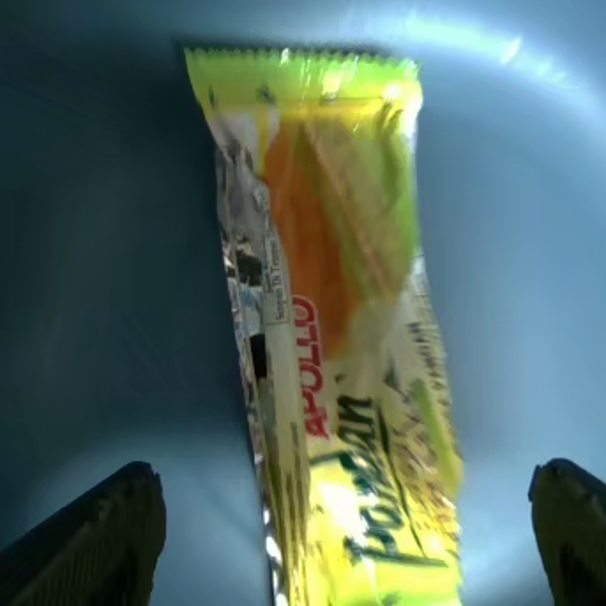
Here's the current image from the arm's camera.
- forward distance from the fingertips along the gripper's axis to the wrapper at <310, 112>: 5.2cm
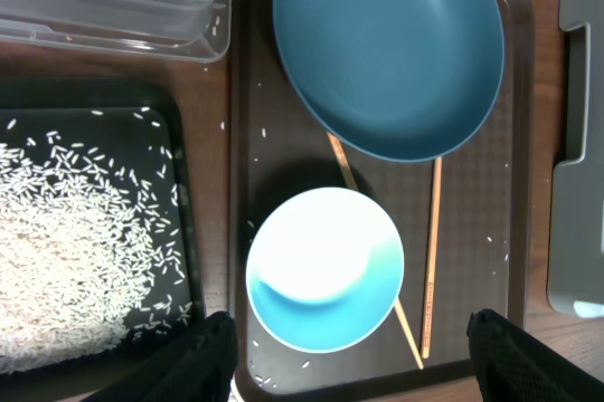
- forward distance from the fingertips along the gripper's axis to the black tray at <50, 104>: 16.5cm
